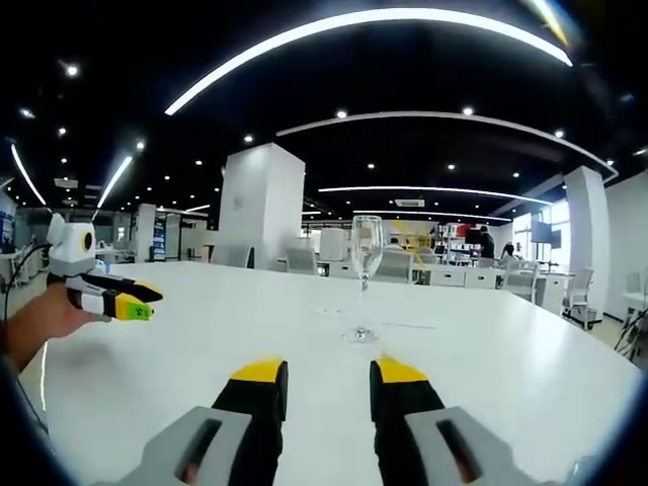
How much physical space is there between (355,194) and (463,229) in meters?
3.210

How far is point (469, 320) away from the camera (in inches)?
17.33

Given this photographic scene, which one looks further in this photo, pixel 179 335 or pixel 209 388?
pixel 179 335

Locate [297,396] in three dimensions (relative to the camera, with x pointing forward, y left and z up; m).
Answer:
(0.206, 0.033, -0.157)

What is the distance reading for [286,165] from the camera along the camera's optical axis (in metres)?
3.084

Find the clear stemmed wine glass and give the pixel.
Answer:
[365,265]

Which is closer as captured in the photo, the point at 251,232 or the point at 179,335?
the point at 179,335

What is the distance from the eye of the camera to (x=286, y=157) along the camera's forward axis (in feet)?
9.991

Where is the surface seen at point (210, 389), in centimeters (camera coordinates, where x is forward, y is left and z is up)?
(19.0, 13.6, -15.4)

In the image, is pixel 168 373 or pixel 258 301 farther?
pixel 258 301

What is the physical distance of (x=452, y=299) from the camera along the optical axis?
67.4 centimetres

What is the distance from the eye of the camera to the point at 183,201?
207.16 inches

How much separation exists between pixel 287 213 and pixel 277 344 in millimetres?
3099

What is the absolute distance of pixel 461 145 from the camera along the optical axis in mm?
2702

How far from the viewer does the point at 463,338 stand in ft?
1.131

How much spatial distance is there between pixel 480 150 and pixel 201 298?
164.68 inches

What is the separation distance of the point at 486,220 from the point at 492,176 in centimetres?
192.0

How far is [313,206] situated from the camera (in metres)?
5.032
